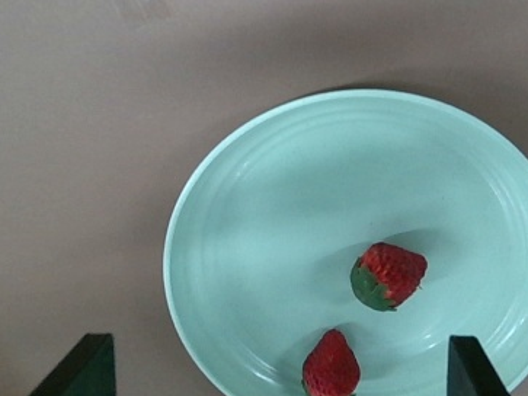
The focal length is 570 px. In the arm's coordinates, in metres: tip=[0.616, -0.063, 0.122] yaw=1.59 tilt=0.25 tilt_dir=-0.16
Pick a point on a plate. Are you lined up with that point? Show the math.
Plate: pixel (335, 172)
Spot straight below the gripper: (308, 177)
Error right in the picture ≈ 0.013 m
Error up in the picture ≈ 0.003 m
Picture right, in the arm's axes = (cos(yaw), sin(yaw)) = (cos(1.59), sin(1.59)) = (-0.019, 1.000)
Picture up, in the arm's axes = (-sin(yaw), cos(yaw)) = (-1.000, -0.019)
Move = error right × picture right + error up × picture up = 0.013 × (-0.019, 1.000) + 0.003 × (-1.000, -0.019) = (-0.003, 0.013) m
New position = tip + move = (0.616, -0.063) + (-0.003, 0.013) = (0.613, -0.050) m
Length of the move = √((-0.003)² + 0.013²) = 0.013 m
Lined up (within 0.02 m)? 0.013 < 0.02, so yes
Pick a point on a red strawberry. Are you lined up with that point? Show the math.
Red strawberry: pixel (332, 369)
Spot straight below the gripper: (308, 177)
Error right in the picture ≈ 0.011 m
Error up in the picture ≈ -0.099 m
Picture right, in the arm's axes = (cos(yaw), sin(yaw)) = (cos(1.59), sin(1.59)) = (-0.019, 1.000)
Picture up, in the arm's axes = (-sin(yaw), cos(yaw)) = (-1.000, -0.019)
Move = error right × picture right + error up × picture up = 0.011 × (-0.019, 1.000) + (-0.099) × (-1.000, -0.019) = (0.099, 0.013) m
New position = tip + move = (0.616, -0.063) + (0.099, 0.013) = (0.715, -0.050) m
Length of the move = √(0.099² + 0.013²) = 0.100 m
Lined up (within 0.02 m)? 0.100 ≥ 0.02, so no
